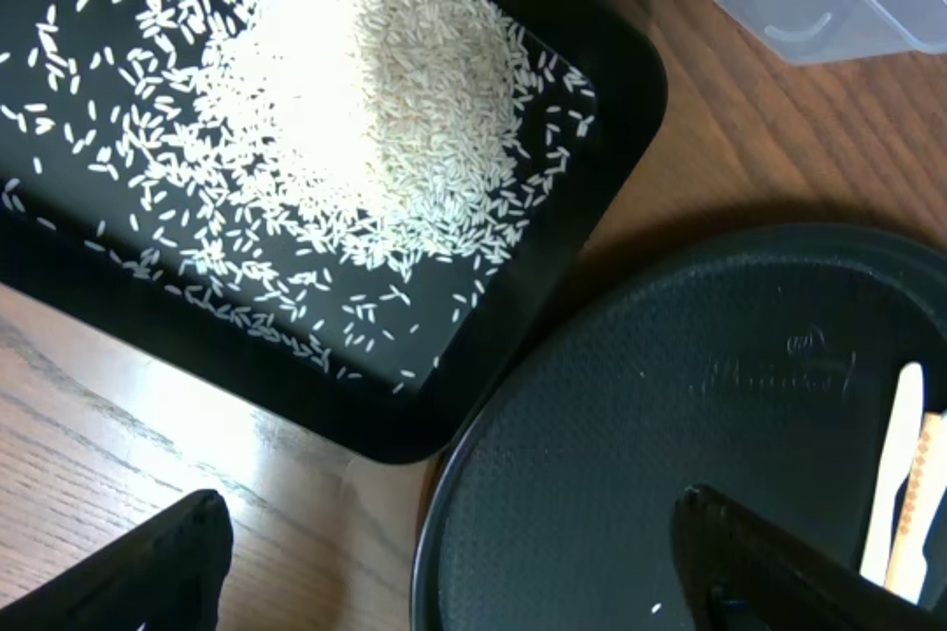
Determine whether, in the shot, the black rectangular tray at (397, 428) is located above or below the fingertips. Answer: above
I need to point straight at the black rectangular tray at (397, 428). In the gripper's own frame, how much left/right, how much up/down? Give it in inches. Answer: left 1; down 3
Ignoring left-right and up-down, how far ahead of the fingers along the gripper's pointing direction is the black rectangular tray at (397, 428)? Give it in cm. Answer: 13
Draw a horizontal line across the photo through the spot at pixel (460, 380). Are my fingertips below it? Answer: yes
